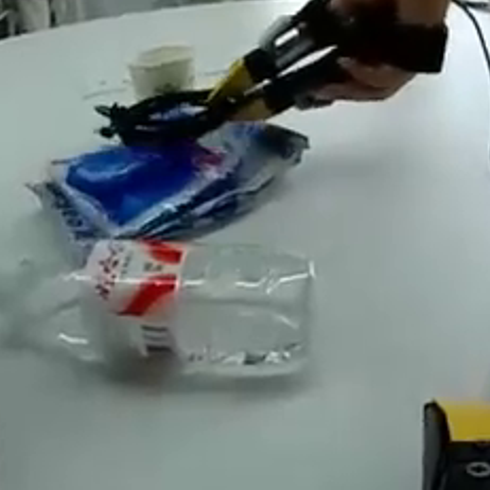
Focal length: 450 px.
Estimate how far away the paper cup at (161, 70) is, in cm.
42.3
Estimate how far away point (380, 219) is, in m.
0.32
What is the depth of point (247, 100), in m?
0.34
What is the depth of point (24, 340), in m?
0.24
